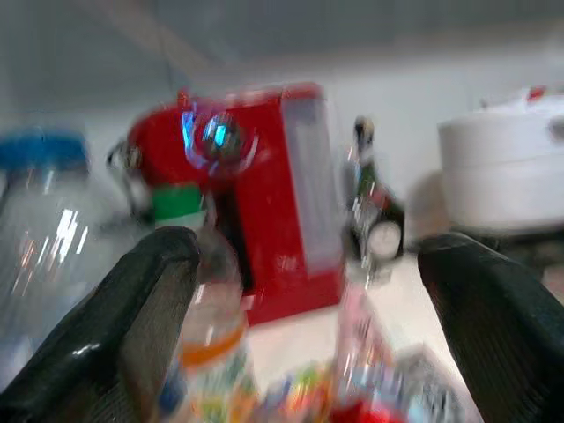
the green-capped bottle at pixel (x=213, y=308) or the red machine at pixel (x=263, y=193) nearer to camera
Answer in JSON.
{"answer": "green-capped bottle"}
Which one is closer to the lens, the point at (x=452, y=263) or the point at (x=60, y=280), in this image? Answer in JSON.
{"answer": "point at (x=452, y=263)"}
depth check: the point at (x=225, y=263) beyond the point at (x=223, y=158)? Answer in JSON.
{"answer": false}
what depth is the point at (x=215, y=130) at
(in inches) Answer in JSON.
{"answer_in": 16.2}
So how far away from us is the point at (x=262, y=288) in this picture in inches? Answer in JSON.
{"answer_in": 17.6}
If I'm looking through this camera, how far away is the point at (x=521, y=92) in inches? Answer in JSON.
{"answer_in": 32.1}
